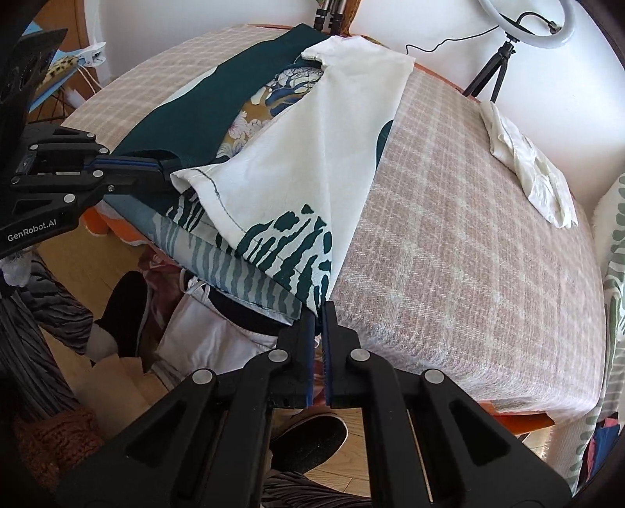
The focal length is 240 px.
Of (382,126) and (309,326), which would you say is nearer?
(309,326)

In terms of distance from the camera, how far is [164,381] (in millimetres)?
286

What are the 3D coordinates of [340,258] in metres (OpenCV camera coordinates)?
(0.017, 0.007, 0.151)

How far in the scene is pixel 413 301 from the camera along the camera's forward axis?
0.153m

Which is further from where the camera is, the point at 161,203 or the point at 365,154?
the point at 365,154

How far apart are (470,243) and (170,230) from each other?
9.45 inches

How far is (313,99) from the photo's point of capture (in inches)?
8.11

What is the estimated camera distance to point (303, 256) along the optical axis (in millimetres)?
126

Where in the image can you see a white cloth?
(527, 160)

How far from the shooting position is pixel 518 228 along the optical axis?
210 millimetres

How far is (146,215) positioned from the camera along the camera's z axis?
15.0 cm

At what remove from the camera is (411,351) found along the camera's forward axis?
0.459 feet

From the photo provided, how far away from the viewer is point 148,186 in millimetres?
128

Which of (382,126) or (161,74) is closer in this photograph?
(382,126)

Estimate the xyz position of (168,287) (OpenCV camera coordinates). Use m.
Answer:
(-0.310, 0.086, 0.447)

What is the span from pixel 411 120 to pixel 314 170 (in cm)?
19.8

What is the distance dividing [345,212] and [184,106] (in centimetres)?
20.1

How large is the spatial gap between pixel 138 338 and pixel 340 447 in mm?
467
